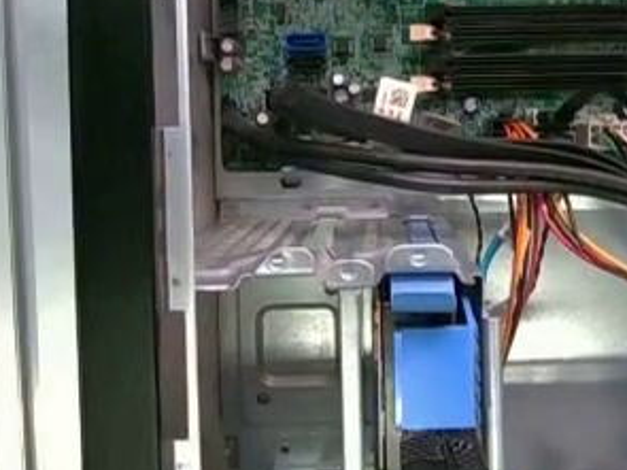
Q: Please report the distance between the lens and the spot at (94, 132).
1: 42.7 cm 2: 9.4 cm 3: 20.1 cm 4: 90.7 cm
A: 3
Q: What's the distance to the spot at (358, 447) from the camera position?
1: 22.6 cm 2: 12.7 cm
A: 1
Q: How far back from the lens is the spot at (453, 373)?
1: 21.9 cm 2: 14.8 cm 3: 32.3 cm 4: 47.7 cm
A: 1
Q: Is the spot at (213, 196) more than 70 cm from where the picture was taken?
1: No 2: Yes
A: 1
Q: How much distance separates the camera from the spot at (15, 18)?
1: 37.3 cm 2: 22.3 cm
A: 1
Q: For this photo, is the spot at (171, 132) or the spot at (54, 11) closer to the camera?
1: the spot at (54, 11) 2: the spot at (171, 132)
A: 2
